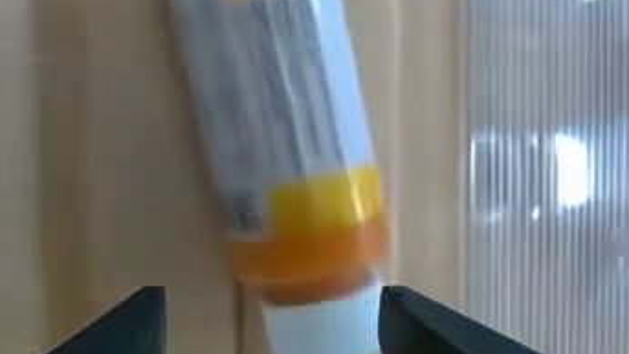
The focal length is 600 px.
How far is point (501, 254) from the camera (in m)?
0.164
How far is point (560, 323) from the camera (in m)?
0.174
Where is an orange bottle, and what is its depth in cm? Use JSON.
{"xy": [277, 99], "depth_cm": 10.6}
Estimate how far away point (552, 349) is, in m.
0.173
